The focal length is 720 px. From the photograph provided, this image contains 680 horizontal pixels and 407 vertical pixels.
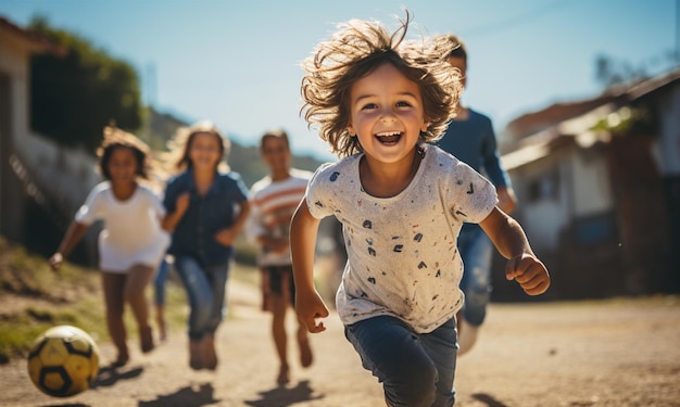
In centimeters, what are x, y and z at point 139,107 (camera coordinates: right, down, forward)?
(-674, -321, 2422)

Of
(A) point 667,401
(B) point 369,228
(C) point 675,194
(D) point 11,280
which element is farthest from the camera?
(C) point 675,194

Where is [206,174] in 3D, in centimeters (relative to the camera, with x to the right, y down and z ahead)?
(-119, -26, 643)

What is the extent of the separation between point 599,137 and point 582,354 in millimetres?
14489

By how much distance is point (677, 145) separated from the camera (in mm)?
19656

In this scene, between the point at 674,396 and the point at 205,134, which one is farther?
the point at 205,134

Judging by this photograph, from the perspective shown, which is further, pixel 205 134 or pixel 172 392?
pixel 205 134

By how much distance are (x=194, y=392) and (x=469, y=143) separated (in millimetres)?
2620

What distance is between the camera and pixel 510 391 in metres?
4.77

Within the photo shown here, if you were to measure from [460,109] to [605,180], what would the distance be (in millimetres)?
16289

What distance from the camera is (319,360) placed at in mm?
7363

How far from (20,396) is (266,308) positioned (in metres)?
2.15

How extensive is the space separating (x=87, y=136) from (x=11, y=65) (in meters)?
7.25

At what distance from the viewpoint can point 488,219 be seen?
2.90 metres

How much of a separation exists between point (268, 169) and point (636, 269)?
559 inches

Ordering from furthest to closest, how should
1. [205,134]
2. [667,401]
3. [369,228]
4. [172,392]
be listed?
[205,134] > [172,392] > [667,401] > [369,228]

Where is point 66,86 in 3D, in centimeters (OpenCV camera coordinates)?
(-816, -350, 2152)

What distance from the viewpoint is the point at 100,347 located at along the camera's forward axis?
7.79m

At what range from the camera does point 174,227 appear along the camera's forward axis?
20.2 ft

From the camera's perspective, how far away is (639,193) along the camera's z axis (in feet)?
62.0

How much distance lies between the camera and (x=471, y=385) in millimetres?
5129

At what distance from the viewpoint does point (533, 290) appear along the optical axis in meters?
2.50

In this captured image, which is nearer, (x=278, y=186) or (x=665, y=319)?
(x=278, y=186)
